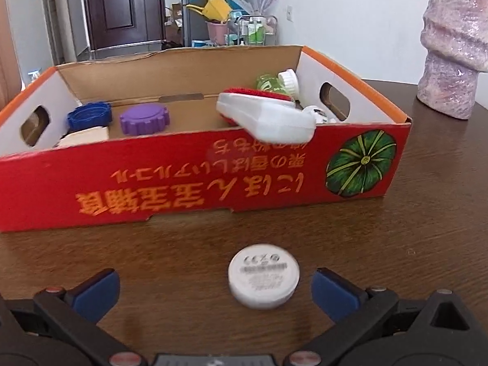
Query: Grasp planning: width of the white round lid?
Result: I'd estimate 4.1 cm.
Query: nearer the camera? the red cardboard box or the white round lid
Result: It's the white round lid.
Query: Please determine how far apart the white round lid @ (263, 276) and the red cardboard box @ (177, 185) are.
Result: Around 7.8 cm.
